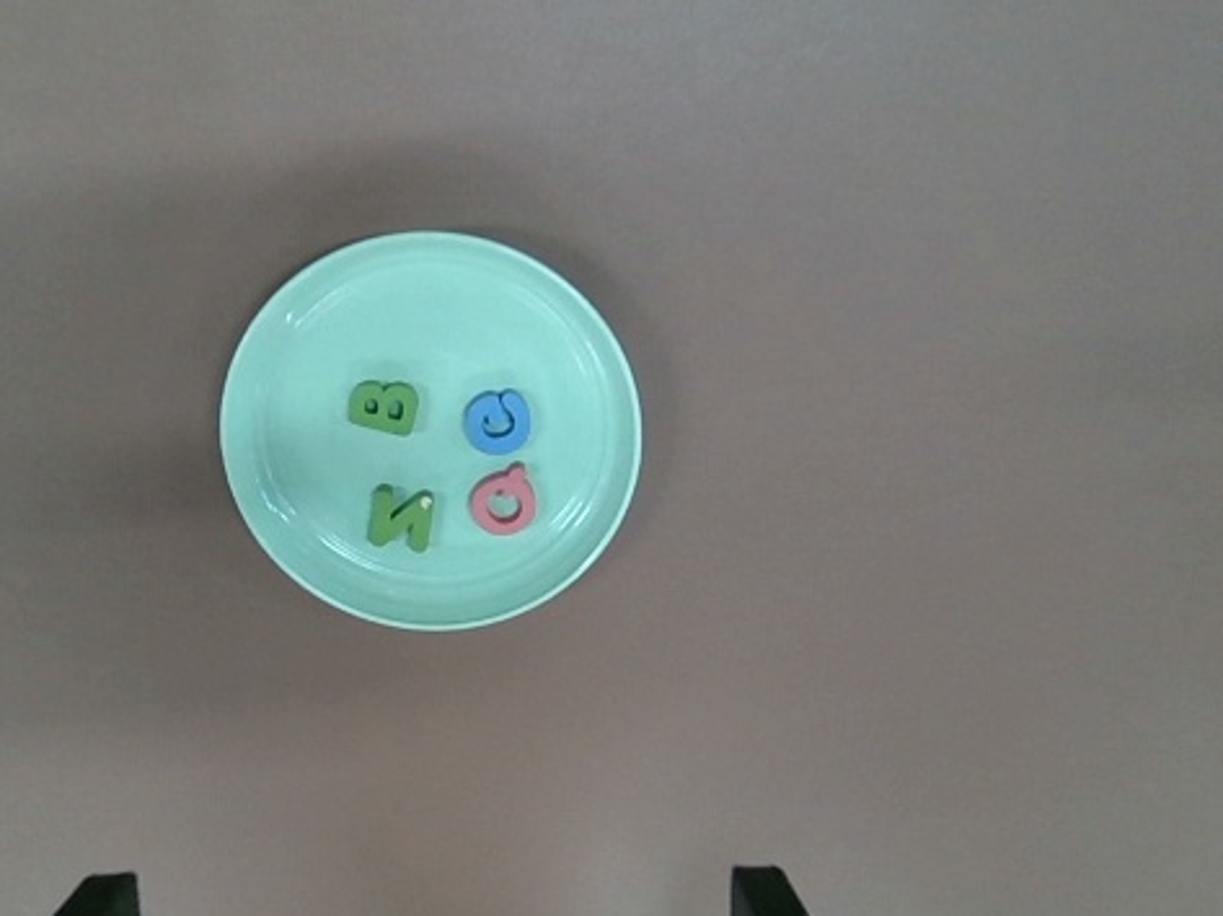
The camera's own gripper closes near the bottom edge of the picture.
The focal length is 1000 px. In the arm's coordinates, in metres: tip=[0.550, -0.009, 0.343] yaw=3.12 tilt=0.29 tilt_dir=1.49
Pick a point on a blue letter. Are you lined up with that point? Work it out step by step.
Blue letter: at (497, 417)
Going straight down, the gripper lands at: (484, 365)
Error right in the picture ~ 0.007 m
Error up in the picture ~ -0.025 m
Picture right, in the arm's axes = (cos(yaw), sin(yaw)) = (cos(3.12), sin(3.12)) = (-1.000, 0.022)
Picture up, in the arm's axes = (-sin(yaw), cos(yaw)) = (-0.022, -1.000)
Move = error right * picture right + error up * picture up = 0.007 * (-1.000, 0.022) + (-0.025) * (-0.022, -1.000) = (-0.006, 0.025) m
Target = tip + move = (0.550, -0.009) + (-0.006, 0.025) = (0.544, 0.016) m
Distance to move = sqrt((-0.006)**2 + 0.025**2) = 0.026 m
Lined up (within 0.02 m)? 0.026 >= 0.02, so no
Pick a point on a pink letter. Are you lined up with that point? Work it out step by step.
Pink letter: at (502, 503)
Going straight down, the gripper lands at: (484, 365)
Error right in the picture ~ 0.009 m
Error up in the picture ~ -0.070 m
Picture right, in the arm's axes = (cos(yaw), sin(yaw)) = (cos(3.12), sin(3.12)) = (-1.000, 0.022)
Picture up, in the arm's axes = (-sin(yaw), cos(yaw)) = (-0.022, -1.000)
Move = error right * picture right + error up * picture up = 0.009 * (-1.000, 0.022) + (-0.070) * (-0.022, -1.000) = (-0.007, 0.070) m
Target = tip + move = (0.550, -0.009) + (-0.007, 0.070) = (0.543, 0.061) m
Distance to move = sqrt((-0.007)**2 + 0.070**2) = 0.070 m
Lined up (within 0.02 m)? 0.070 >= 0.02, so no
